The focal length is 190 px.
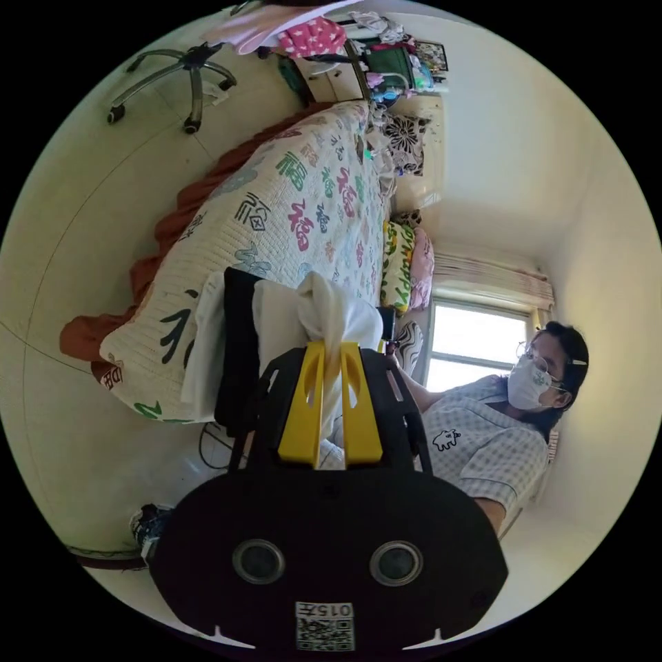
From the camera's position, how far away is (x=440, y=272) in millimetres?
2252

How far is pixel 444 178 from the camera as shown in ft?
4.89

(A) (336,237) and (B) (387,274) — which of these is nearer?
(A) (336,237)

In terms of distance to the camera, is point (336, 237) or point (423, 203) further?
point (423, 203)

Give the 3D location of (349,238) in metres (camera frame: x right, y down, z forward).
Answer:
(0.058, -0.393, 0.714)

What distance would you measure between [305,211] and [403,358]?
5.072ft

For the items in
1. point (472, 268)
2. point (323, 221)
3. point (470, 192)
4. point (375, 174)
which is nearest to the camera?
point (323, 221)

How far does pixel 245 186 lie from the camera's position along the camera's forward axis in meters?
0.23

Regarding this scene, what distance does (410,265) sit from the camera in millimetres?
1864

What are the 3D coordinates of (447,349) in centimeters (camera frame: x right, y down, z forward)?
(145.6, 15.7, 226.6)

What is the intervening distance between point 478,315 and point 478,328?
0.633 feet

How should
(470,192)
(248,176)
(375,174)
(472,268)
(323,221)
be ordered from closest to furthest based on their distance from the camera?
(248,176) < (323,221) < (375,174) < (470,192) < (472,268)

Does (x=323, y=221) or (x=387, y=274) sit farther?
(x=387, y=274)

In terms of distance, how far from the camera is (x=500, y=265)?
2.01 m

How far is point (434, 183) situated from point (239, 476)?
2.57 meters

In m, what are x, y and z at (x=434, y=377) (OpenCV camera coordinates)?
(1.251, 0.508, 2.227)

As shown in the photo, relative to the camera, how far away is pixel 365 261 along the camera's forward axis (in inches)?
40.05

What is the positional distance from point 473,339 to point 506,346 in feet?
1.74

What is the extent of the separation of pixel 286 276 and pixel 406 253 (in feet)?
6.00

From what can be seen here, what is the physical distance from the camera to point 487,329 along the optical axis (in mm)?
2155

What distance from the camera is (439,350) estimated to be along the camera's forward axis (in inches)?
90.07

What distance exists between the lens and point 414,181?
5.094 ft

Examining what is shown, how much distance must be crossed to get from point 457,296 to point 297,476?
2.90 m
